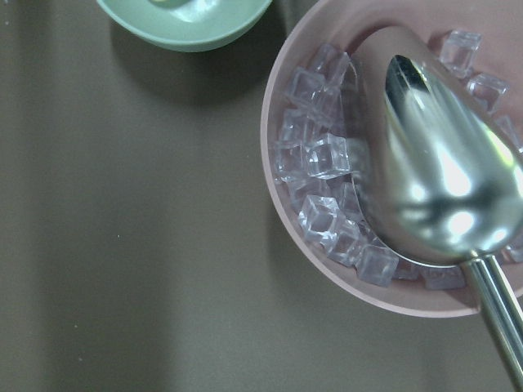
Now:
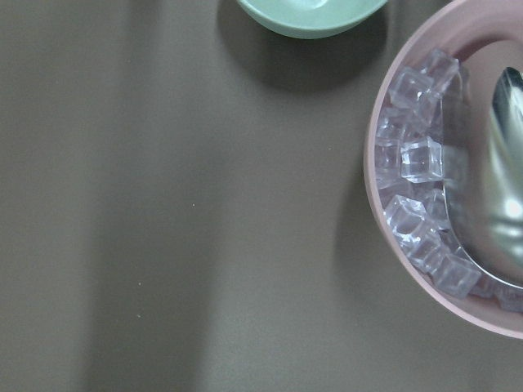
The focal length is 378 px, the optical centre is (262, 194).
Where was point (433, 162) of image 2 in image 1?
[337, 158]
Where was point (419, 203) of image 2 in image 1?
[333, 199]
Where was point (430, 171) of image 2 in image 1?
[334, 167]
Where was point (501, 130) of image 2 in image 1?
[398, 117]
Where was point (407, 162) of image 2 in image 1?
[315, 160]
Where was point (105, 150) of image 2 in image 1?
[17, 195]
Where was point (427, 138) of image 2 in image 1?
[328, 135]
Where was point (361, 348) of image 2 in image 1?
[313, 347]
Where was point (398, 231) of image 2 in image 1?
[314, 230]
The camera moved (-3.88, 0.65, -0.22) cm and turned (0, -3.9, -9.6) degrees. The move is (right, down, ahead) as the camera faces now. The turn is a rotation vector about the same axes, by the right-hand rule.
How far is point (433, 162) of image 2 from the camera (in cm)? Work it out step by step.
Same point in image 1: (337, 158)
Lens distortion: small
Corrected for the turn = (337, 158) rotated by (0, 3.9, 9.6) degrees = (369, 173)
Shift in x = 369 - 433 = -64 px
Pixels from centre = 369 - 262 = 107 px
Depth = (focal length * move right - pixels from centre * move ahead) / shift = (378 * (-3.88) - 107 * (-0.22)) / (-64) = (-1466.64 - (-23.54)) / (-64) = -1443.1 / (-64) = 22.5 cm
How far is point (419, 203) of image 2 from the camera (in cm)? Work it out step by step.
Same point in image 1: (333, 199)
Lens distortion: small
Corrected for the turn = (333, 199) rotated by (0, 3.9, 9.6) degrees = (358, 213)
Shift in x = 358 - 419 = -61 px
Pixels from centre = 358 - 262 = 96 px
Depth = (focal length * move right - pixels from centre * move ahead) / shift = (378 * (-3.88) - 96 * (-0.22)) / (-61) = (-1466.64 - (-21.12)) / (-61) = -1445.52 / (-61) = 23.7 cm
